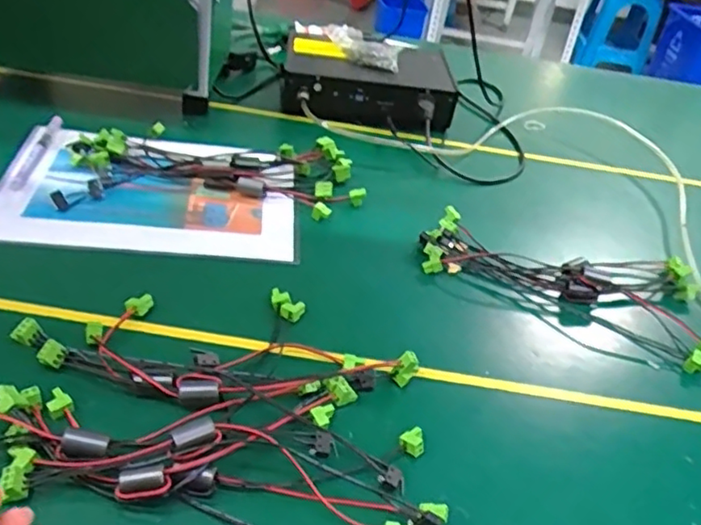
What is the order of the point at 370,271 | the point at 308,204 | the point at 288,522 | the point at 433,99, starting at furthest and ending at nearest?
1. the point at 433,99
2. the point at 308,204
3. the point at 370,271
4. the point at 288,522

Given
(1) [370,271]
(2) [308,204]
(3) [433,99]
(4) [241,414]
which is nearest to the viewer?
(4) [241,414]

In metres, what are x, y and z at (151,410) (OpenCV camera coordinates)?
(-0.146, 0.109, 0.458)

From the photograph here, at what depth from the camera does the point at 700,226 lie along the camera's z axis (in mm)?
810

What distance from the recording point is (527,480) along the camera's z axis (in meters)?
0.469

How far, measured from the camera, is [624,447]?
1.663 feet

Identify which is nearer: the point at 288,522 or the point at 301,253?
the point at 288,522

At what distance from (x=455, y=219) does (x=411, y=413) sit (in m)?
0.278

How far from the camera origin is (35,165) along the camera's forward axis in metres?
0.729

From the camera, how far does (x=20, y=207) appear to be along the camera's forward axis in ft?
2.107

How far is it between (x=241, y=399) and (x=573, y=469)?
257mm

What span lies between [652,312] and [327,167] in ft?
1.297

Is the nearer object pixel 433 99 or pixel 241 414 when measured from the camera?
pixel 241 414

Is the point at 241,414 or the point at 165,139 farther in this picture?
the point at 165,139

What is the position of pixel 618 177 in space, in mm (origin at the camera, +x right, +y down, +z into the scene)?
(369, -117, 881)

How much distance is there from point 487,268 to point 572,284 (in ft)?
0.280

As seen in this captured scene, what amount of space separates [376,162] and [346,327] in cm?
30.6

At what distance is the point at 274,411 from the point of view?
18.25 inches

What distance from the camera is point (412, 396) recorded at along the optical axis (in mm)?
513

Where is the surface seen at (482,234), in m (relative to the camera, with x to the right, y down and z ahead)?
(0.164, -0.035, 0.790)

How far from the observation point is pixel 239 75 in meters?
1.018

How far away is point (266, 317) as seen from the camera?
0.563 meters

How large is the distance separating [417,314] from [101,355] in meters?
0.283
